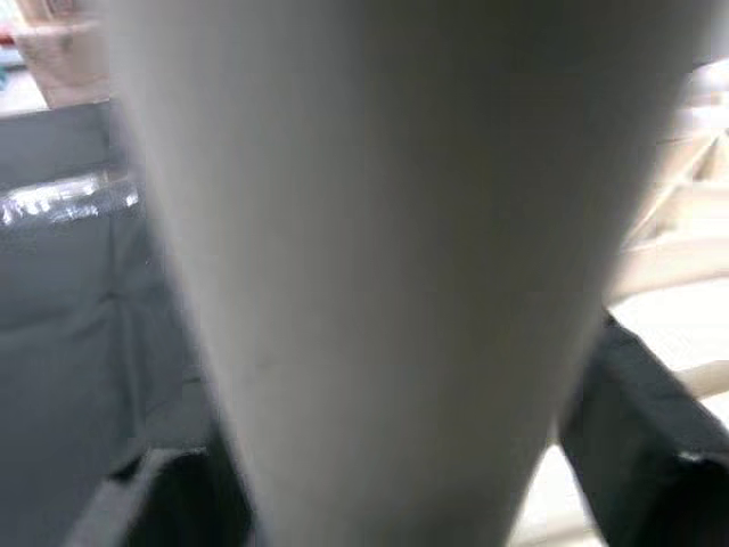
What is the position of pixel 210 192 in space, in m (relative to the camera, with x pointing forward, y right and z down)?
(0.043, -0.014, -0.007)

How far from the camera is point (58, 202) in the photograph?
307 mm

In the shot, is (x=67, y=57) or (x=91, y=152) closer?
(x=91, y=152)

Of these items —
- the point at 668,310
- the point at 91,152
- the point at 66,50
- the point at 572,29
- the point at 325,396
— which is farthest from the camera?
the point at 66,50

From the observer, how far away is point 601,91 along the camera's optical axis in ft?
0.117

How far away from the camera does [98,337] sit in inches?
8.46

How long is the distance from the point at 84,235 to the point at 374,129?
0.968 feet

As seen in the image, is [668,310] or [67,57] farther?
[67,57]

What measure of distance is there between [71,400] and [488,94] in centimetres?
21.5

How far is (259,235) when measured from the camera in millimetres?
44

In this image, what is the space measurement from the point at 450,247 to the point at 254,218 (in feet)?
0.060

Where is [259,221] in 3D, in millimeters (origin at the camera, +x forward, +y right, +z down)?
(43, -10, -4)

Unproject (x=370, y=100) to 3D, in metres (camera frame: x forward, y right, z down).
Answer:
(0.036, 0.001, -0.013)

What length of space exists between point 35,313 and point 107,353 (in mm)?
54

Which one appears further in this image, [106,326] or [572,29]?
[106,326]

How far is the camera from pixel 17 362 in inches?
8.08

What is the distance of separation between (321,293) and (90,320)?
0.729 feet

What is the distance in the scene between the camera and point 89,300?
235mm

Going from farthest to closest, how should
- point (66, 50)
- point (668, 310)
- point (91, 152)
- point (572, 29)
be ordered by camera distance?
point (66, 50)
point (91, 152)
point (668, 310)
point (572, 29)

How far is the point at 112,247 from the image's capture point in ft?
0.877

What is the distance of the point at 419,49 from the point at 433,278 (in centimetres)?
2.0

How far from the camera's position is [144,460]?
0.060 metres

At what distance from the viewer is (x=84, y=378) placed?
19.8cm
